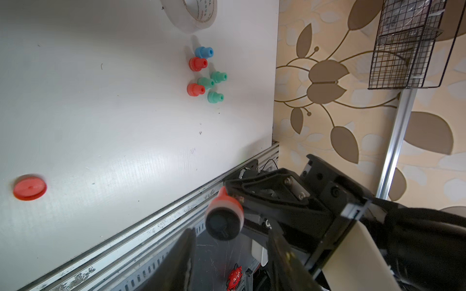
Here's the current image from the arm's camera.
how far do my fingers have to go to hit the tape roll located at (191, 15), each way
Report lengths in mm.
Left 71 mm, up 149 mm and forward 288 mm.
